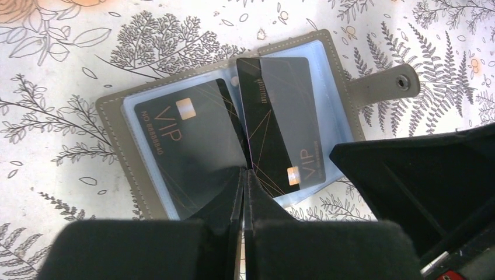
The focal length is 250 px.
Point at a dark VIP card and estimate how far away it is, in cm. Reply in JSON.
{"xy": [275, 84], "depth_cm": 15.5}
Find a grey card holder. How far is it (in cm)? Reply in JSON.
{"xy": [341, 96], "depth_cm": 17.6}
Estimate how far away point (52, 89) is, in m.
0.13
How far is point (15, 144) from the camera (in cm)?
12.6
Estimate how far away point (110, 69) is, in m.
0.14
